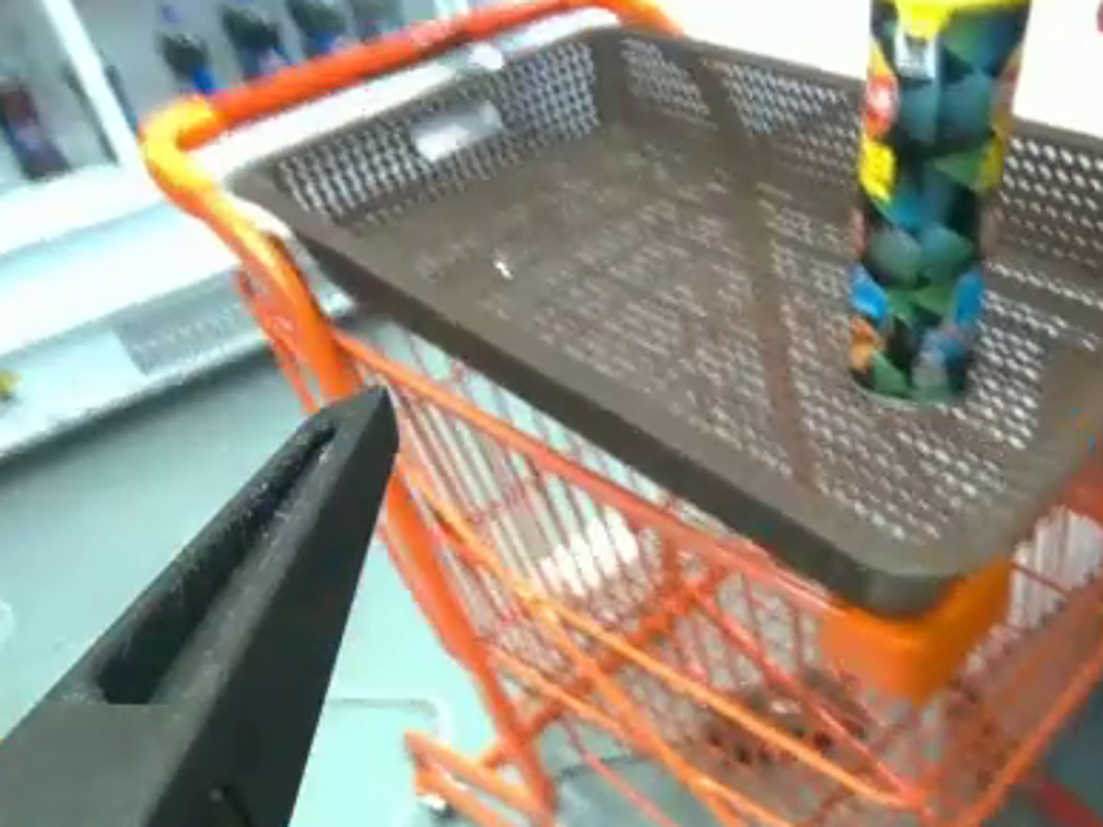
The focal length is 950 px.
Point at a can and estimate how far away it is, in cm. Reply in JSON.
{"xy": [947, 32], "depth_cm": 37.7}
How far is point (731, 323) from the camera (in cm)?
58.5
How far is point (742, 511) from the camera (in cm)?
39.3
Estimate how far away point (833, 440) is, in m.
0.506
